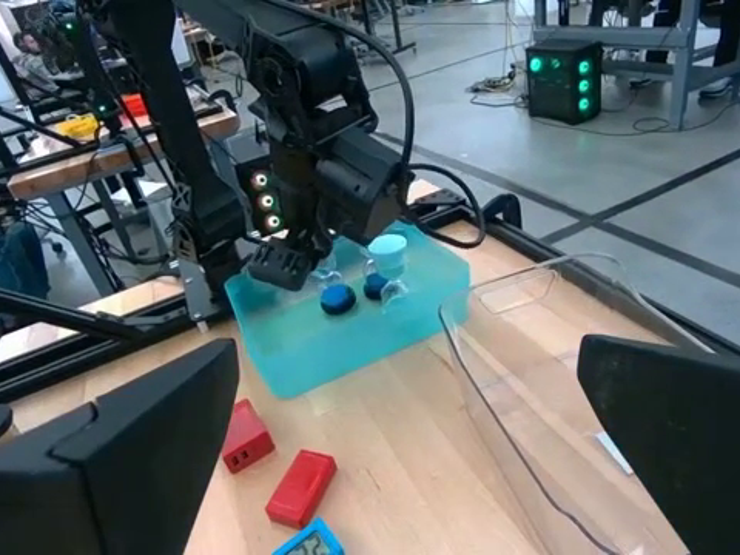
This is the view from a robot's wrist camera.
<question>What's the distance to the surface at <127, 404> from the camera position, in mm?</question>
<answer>74 mm.</answer>
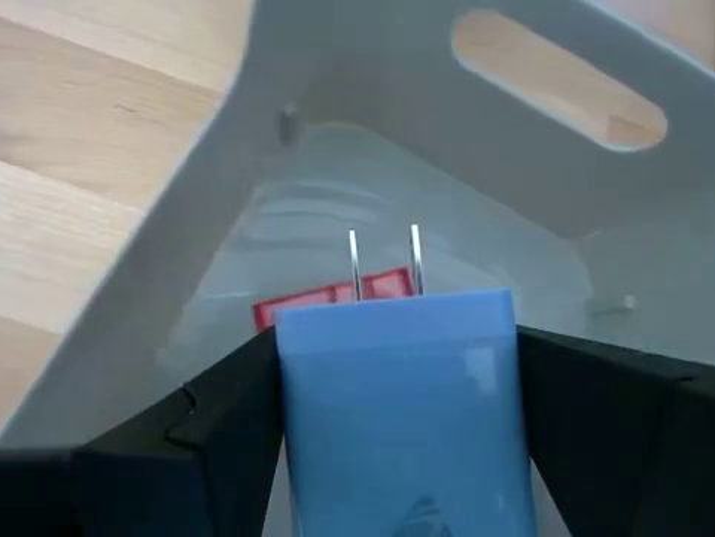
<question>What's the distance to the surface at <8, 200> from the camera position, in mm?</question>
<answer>153 mm.</answer>
